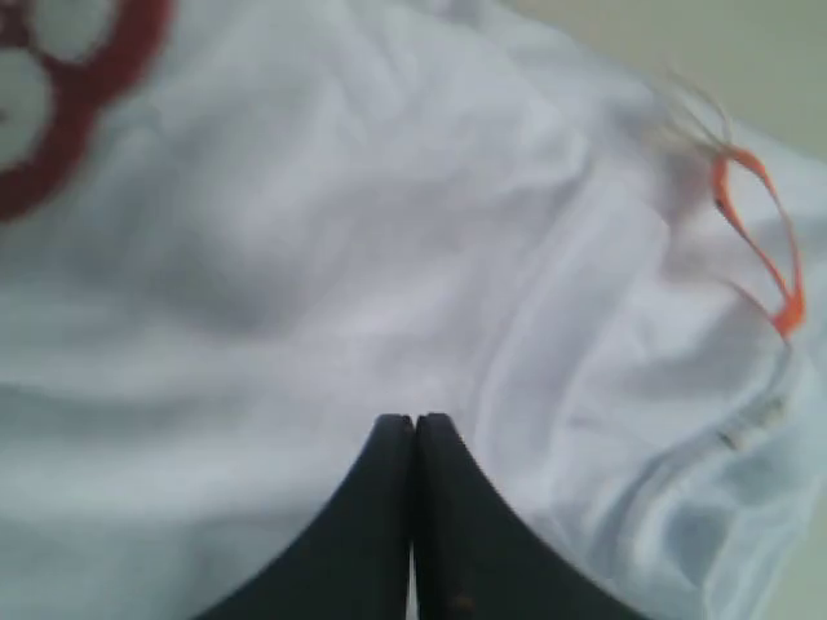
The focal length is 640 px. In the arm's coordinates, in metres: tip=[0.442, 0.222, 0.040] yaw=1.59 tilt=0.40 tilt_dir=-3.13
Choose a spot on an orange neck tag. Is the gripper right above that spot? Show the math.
Orange neck tag: pixel (760, 246)
Going straight down, the gripper lands at: (403, 405)
Error right in the image ≈ 0.106 m
Error up in the image ≈ 0.050 m
Image right, in the arm's axes = (cos(yaw), sin(yaw)) = (cos(1.59), sin(1.59)) = (-0.019, 1.000)
Image up, in the arm's axes = (-sin(yaw), cos(yaw)) = (-1.000, -0.019)
Move = error right × image right + error up × image up = 0.106 × (-0.019, 1.000) + 0.050 × (-1.000, -0.019) = (-0.052, 0.105) m
New position = tip + move = (0.442, 0.222) + (-0.052, 0.105) = (0.390, 0.327) m
Distance to move = √((-0.052)² + 0.105²) = 0.117 m
Lined up (within 0.02 m)? 0.117 ≥ 0.02, so no
